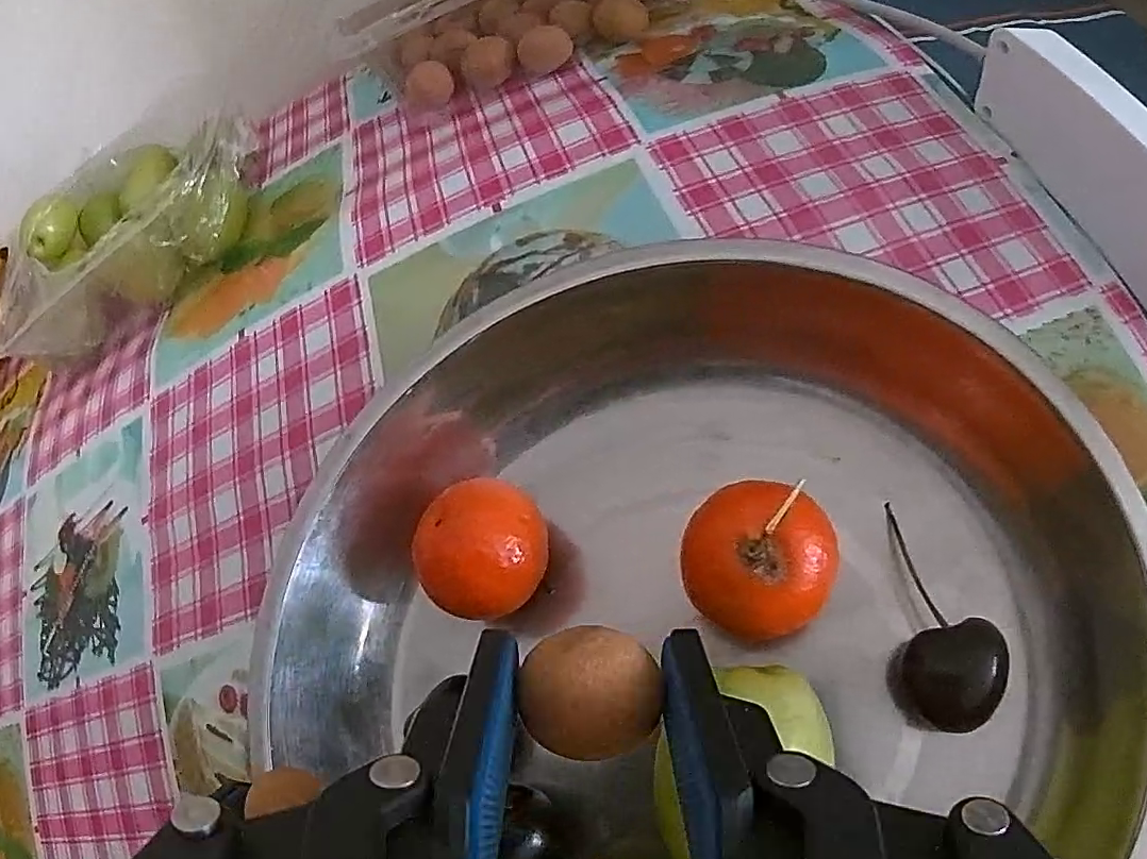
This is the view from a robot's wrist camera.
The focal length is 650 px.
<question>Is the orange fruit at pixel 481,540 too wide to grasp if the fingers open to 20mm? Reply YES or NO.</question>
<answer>YES</answer>
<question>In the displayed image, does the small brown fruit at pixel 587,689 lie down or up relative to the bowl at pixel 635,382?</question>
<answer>down</answer>
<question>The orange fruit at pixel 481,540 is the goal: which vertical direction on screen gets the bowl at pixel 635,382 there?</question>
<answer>down</answer>
